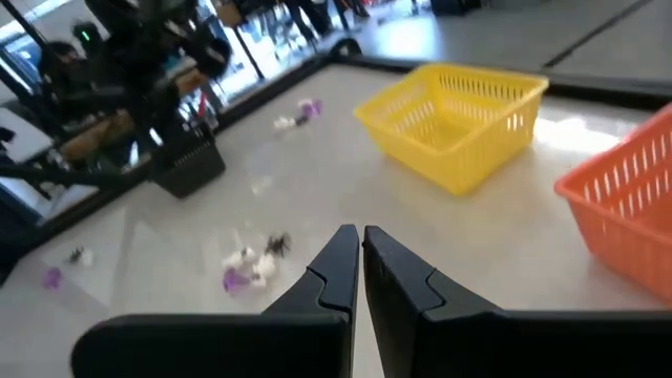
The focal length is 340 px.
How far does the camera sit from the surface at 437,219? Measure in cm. 27.0 cm.
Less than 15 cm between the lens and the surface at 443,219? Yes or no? No.
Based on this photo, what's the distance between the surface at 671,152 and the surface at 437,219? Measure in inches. 5.7 in.
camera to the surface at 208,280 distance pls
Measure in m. 0.323 m.
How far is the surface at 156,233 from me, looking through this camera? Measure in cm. 43.9 cm.
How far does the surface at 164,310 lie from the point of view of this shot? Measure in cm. 31.5 cm.
